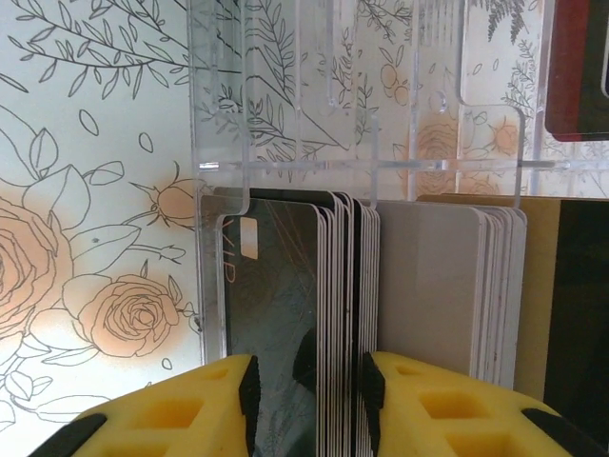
Prompt: What's the camera depth reading for the spot at x=380, y=13?
A: 5.9 inches
B: 15.5 inches
C: 3.7 inches
D: 9.6 inches
Response: A

Prompt: Estimate the camera's range to the spot at x=235, y=140.
A: 3.4 inches
B: 5.0 inches
Response: B

Prompt: What's the straight distance from the spot at x=74, y=313 over to the spot at x=140, y=294?
Response: 0.7 inches

